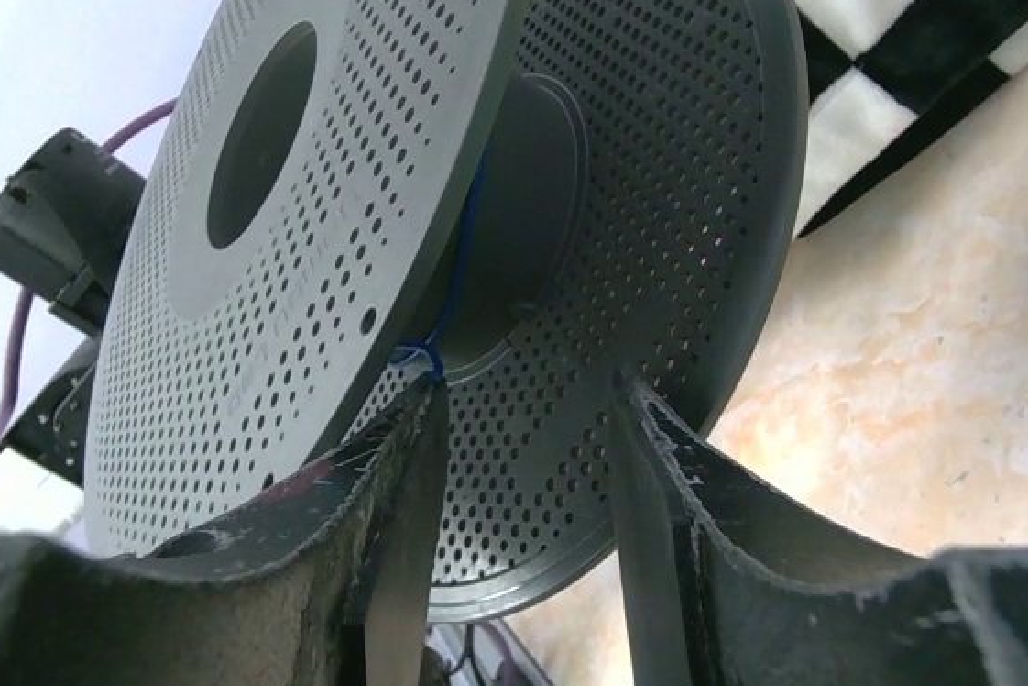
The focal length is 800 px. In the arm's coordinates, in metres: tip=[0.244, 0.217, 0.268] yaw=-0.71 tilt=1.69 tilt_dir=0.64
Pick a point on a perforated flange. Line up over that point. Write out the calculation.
Perforated flange: pixel (664, 33)
Where the gripper would land: (527, 386)
Offset right in the image ~ 0.053 m
Offset up in the image ~ 0.072 m
Image right, in the arm's axes = (cos(yaw), sin(yaw)) = (cos(-0.71), sin(-0.71)) = (0.758, -0.652)
Image up, in the arm's axes = (-sin(yaw), cos(yaw)) = (0.652, 0.758)
Move = offset right * image right + offset up * image up = 0.053 * (0.758, -0.652) + 0.072 * (0.652, 0.758) = (0.087, 0.020) m
New position = tip + move = (0.244, 0.217) + (0.087, 0.020) = (0.331, 0.237) m
Distance to move = sqrt(0.087**2 + 0.020**2) = 0.089 m
Lined up before moving (within 0.02 m)? 0.089 >= 0.02, so no
